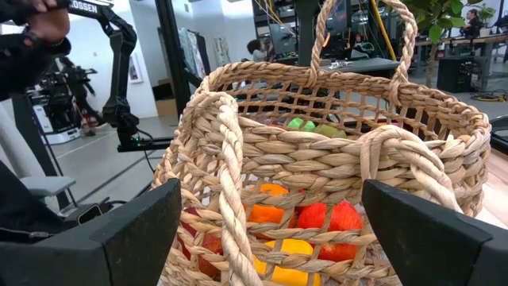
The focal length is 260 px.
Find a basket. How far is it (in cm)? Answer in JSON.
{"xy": [232, 152], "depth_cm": 12.2}
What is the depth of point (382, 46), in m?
1.307
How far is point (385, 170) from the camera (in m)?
0.132
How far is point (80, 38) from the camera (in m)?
4.486
